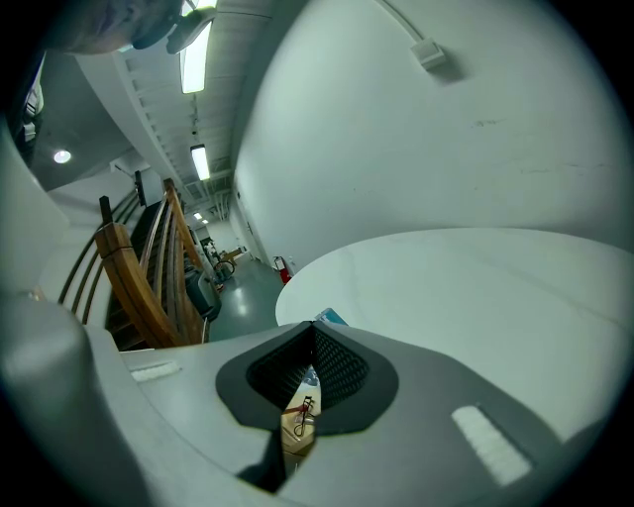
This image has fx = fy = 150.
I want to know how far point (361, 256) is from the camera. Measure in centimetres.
45.3cm.

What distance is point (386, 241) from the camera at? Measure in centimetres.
50.2cm.

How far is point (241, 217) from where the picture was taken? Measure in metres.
3.593m.

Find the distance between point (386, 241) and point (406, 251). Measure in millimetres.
124mm.

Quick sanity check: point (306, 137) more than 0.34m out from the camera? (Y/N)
Y.

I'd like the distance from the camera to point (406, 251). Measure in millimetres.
383mm.

